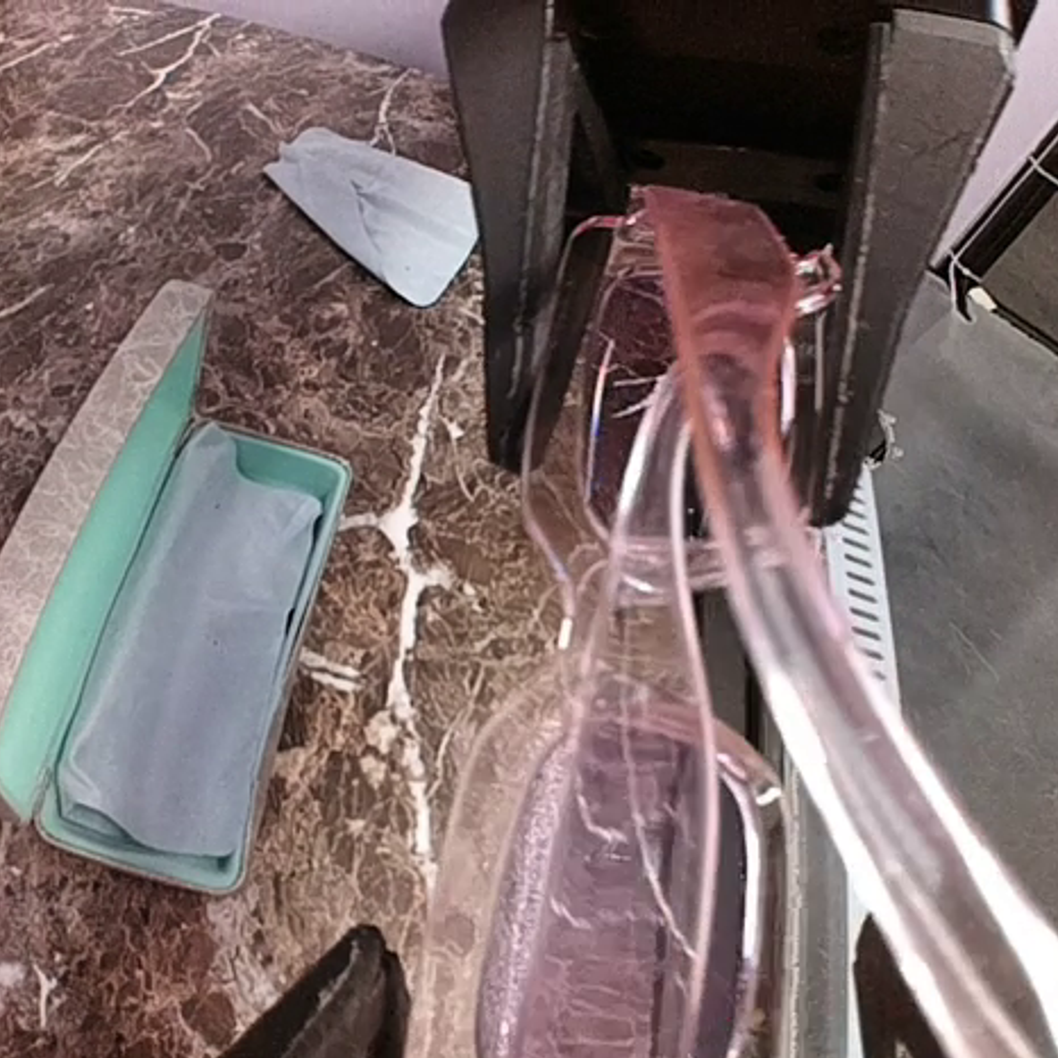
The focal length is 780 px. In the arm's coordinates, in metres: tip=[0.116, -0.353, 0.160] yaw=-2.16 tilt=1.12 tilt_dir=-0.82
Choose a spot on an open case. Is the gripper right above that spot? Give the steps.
Open case: at (46, 591)
Spot straight below the gripper: (424, 1005)
Error right in the picture ≈ -0.114 m
Error up in the picture ≈ 0.067 m
Picture right, in the arm's axes = (cos(yaw), sin(yaw)) = (cos(-2.16), sin(-2.16)) = (-0.556, -0.831)
Picture up, in the arm's axes = (-sin(yaw), cos(yaw)) = (0.831, -0.556)
Move = error right × picture right + error up × picture up = -0.114 × (-0.556, -0.831) + 0.067 × (0.831, -0.556) = (0.119, 0.057) m
New position = tip + move = (0.116, -0.353) + (0.119, 0.057) = (0.235, -0.296) m
Length of the move = √(0.119² + 0.057²) = 0.132 m
Lined up (within 0.02 m)? 0.132 ≥ 0.02, so no
